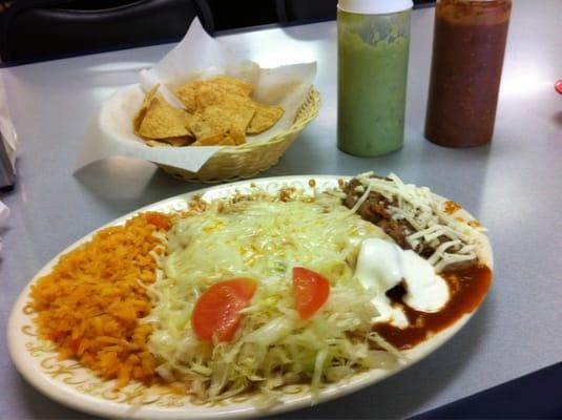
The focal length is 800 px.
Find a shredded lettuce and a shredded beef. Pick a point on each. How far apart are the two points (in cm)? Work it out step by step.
Shredded lettuce: pixel (271, 305), depth ~ 45.8 cm
Shredded beef: pixel (390, 224), depth ~ 52.8 cm
Offset across the image ~ 8.9 cm
Depth offset = 52.8 - 45.8 = 7.0 cm
Straight-line distance = sqrt(offset across the image**2 + depth offset**2) = sqrt(8.9**2 + 7.0**2) = 11.3 cm
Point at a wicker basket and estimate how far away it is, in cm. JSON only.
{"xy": [251, 151], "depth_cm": 60.3}
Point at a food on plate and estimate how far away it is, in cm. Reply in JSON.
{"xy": [268, 287], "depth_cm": 46.8}
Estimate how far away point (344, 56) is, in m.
0.646
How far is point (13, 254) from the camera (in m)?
0.574
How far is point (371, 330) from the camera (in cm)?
46.2
